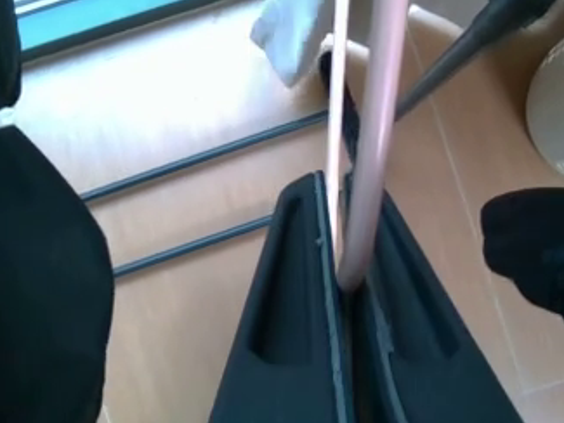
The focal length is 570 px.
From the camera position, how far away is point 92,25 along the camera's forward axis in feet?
3.61

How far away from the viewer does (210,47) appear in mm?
1173

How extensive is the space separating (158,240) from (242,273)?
0.595 feet

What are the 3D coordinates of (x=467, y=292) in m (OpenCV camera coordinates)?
(0.386, 0.166, 1.164)

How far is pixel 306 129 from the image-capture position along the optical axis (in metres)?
1.18

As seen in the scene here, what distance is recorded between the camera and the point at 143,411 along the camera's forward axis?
3.806ft

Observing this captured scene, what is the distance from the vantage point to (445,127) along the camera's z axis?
46.44 inches

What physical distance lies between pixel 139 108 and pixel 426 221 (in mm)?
631

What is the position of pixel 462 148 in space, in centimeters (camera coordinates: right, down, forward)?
(37.9, -13.3, 117.7)

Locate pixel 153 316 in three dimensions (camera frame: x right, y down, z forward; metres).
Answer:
(-0.259, 0.213, 1.162)

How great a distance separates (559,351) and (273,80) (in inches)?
32.26

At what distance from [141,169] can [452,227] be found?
0.65 metres

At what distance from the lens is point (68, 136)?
3.844ft

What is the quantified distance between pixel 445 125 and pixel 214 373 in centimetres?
70.0

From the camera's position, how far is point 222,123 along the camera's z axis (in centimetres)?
116.9

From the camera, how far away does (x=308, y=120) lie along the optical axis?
116.2 centimetres

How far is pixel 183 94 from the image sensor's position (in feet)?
3.84

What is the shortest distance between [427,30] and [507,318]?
2.077ft
